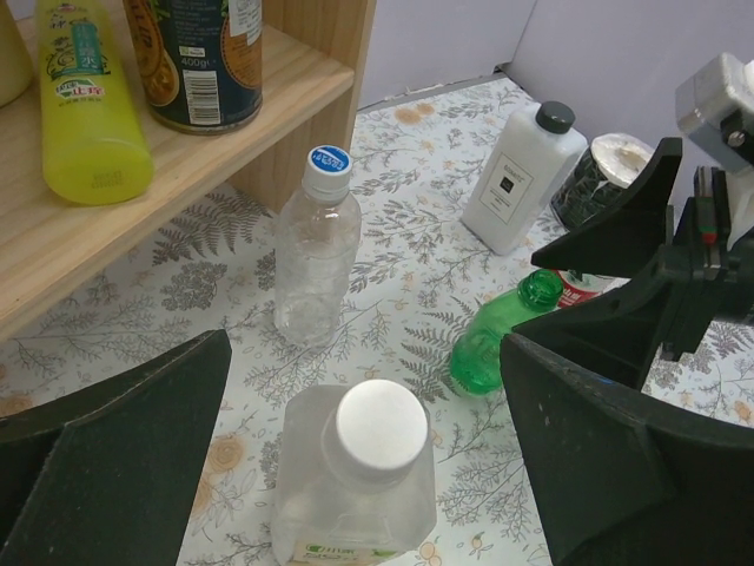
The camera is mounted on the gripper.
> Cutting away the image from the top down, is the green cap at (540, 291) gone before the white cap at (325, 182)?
No
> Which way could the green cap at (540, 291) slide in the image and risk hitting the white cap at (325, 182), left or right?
Left
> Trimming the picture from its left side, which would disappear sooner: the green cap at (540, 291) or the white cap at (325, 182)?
The white cap
